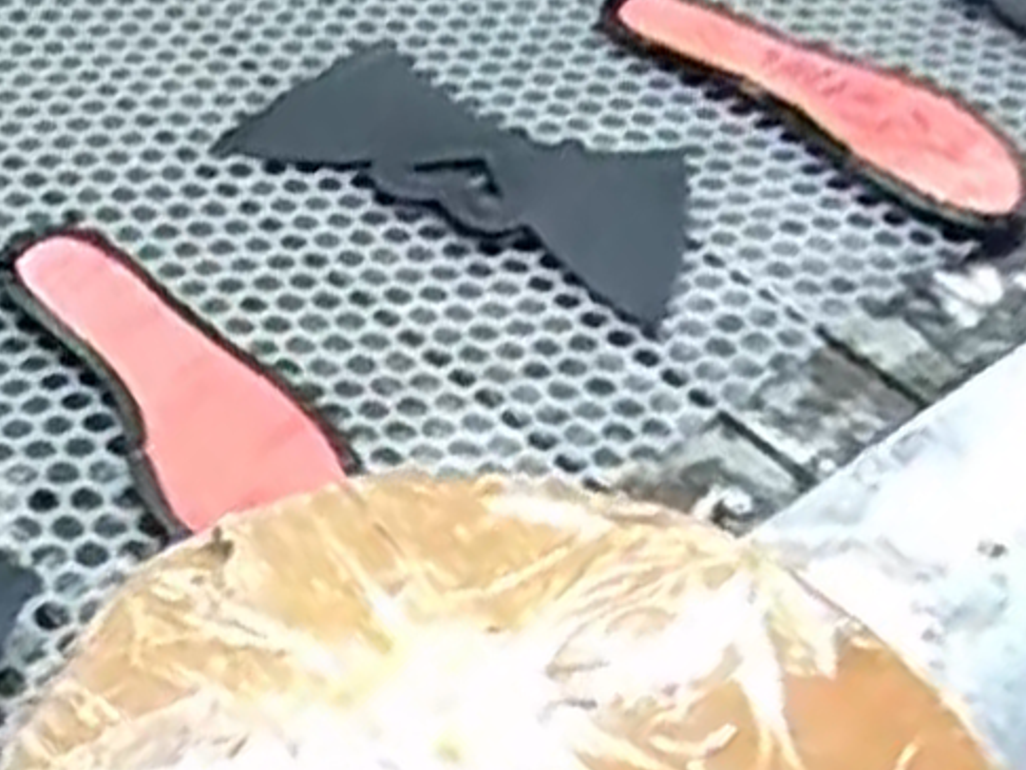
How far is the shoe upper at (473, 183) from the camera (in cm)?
71.8
